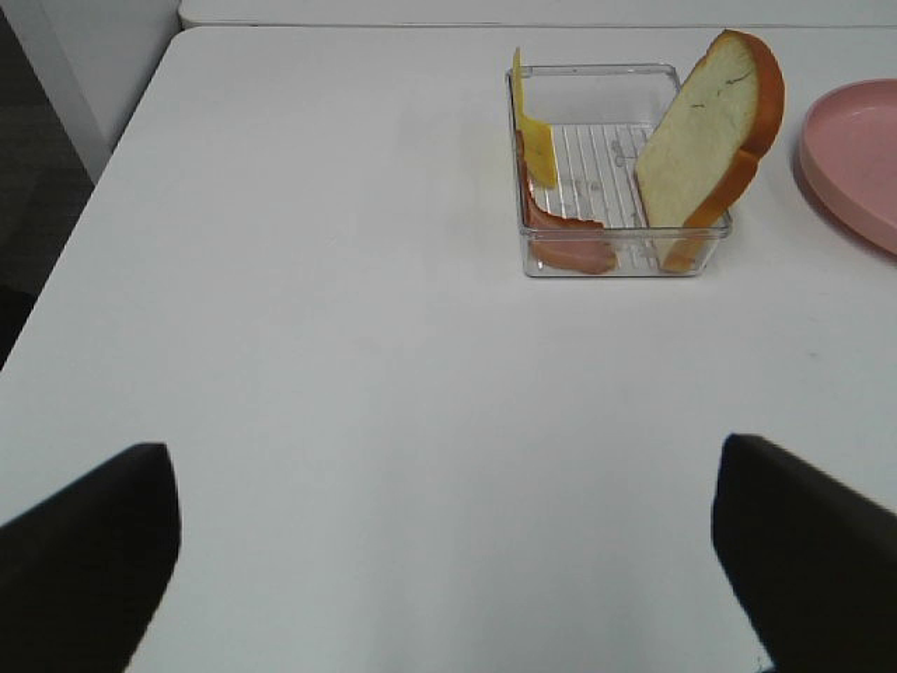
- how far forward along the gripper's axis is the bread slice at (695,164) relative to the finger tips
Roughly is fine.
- Along where the gripper points, the separation between its tips and the bread slice at (695,164) is 35cm.
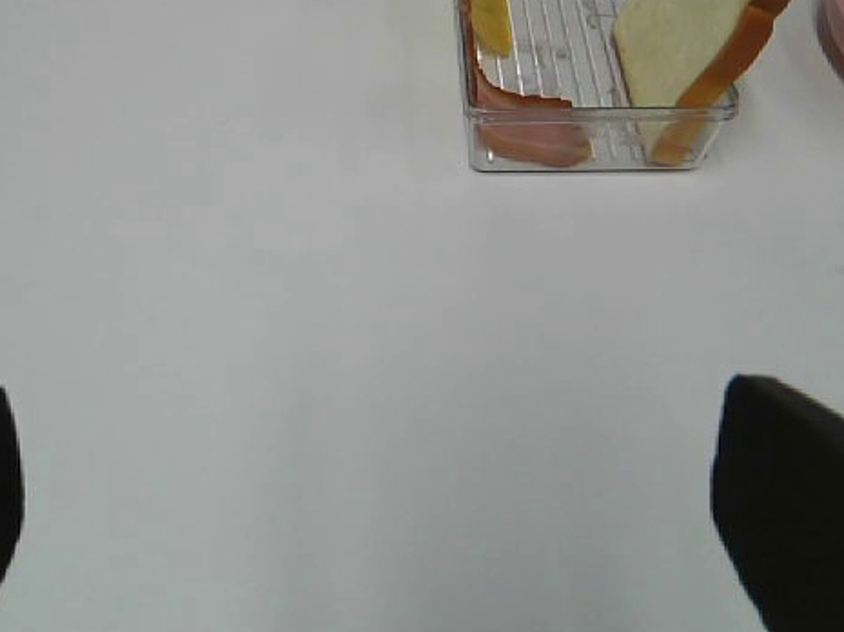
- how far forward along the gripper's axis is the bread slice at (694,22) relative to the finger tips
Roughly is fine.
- Along where the gripper points, the separation between its tips and the bread slice at (694,22) is 34cm.
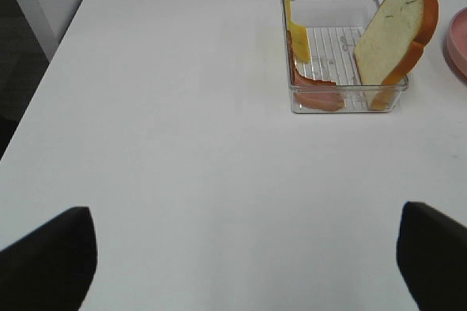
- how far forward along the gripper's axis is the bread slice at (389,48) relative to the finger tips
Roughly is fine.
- Along where the gripper points, the separation between its tips and the bread slice at (389,48) is 35cm.
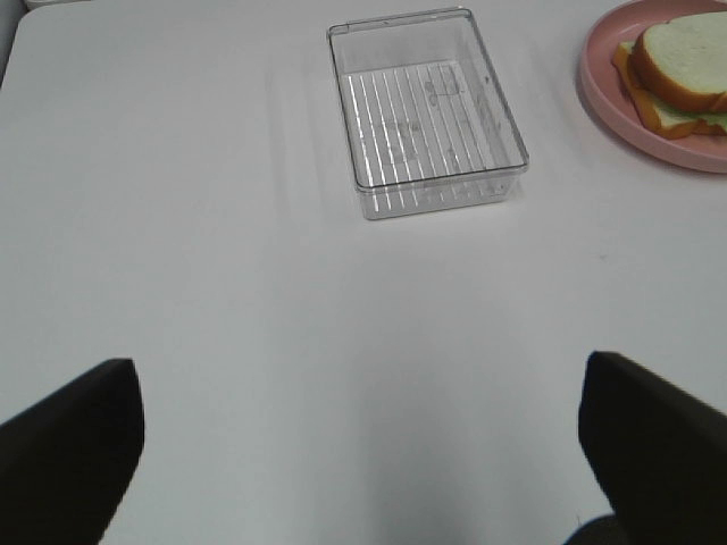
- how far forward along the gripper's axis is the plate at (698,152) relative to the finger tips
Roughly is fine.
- Along where the gripper points, the separation between its tips and the plate is 34cm.
